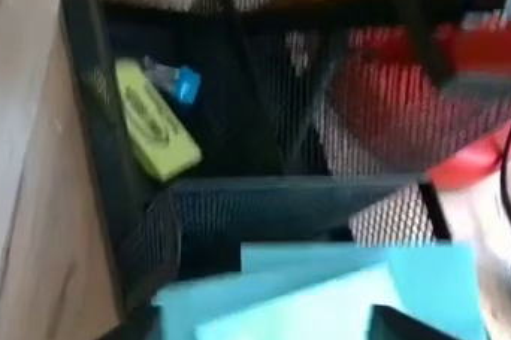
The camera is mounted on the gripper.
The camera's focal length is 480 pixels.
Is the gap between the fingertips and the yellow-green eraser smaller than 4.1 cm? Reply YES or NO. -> NO.
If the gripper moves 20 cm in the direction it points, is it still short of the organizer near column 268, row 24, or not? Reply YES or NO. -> NO.
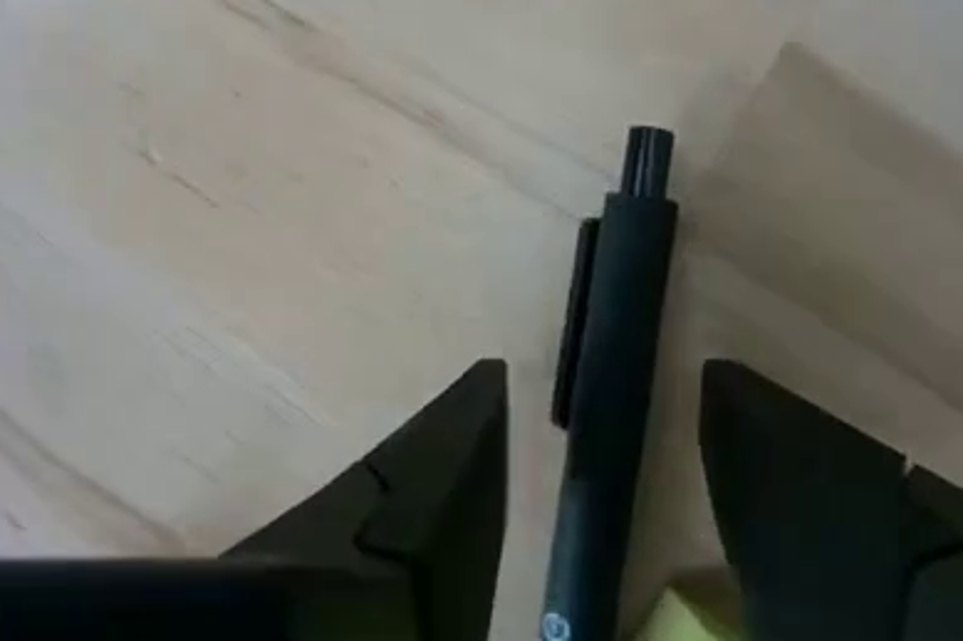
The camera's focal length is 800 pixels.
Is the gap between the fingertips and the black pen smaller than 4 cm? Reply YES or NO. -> YES.
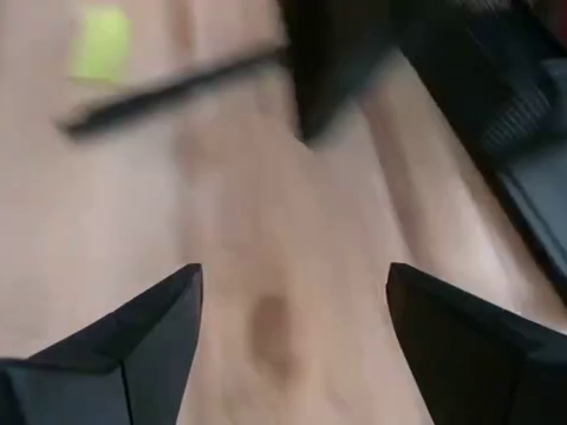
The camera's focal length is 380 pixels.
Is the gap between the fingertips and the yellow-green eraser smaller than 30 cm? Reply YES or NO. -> YES.
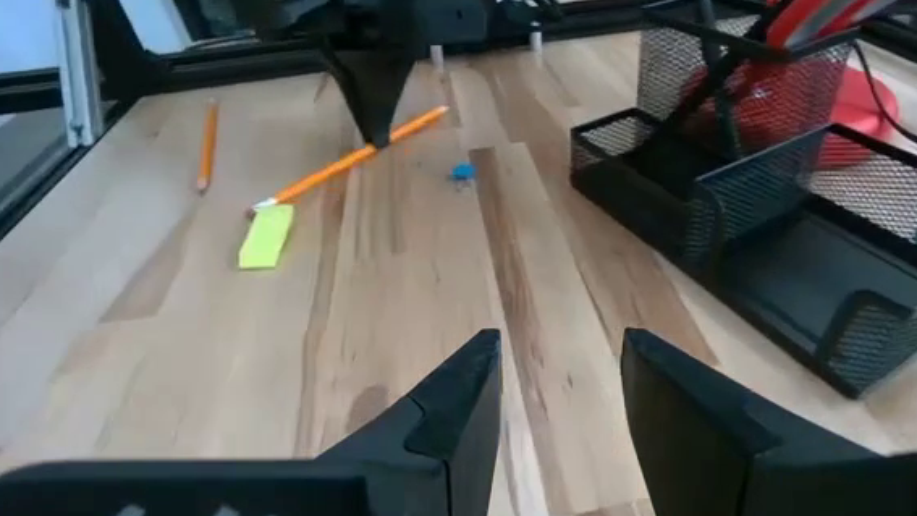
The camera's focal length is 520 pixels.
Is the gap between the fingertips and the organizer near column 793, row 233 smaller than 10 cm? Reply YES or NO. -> NO.
